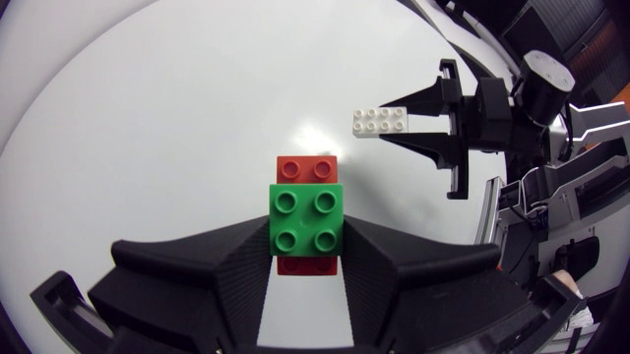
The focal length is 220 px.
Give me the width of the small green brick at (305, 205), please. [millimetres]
32
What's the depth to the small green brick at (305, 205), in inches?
3.9
